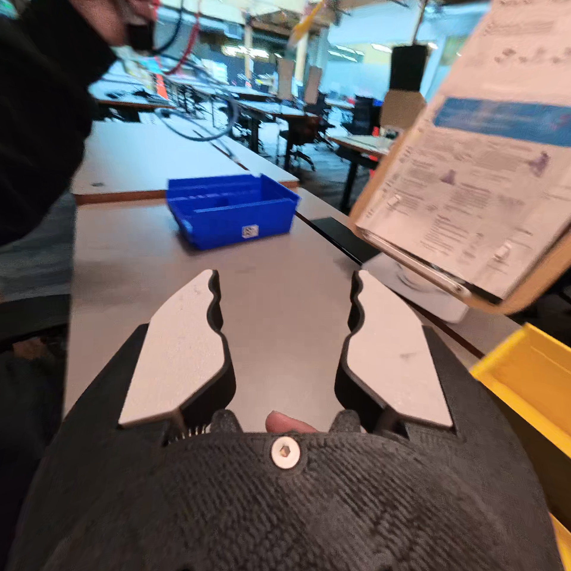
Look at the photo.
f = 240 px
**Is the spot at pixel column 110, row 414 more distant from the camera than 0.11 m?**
no

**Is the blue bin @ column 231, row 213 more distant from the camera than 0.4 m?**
yes

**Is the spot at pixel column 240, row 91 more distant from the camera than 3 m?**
yes

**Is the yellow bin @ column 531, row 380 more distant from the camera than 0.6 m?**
no

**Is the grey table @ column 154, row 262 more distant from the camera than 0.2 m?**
yes

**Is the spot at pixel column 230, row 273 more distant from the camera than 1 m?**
no

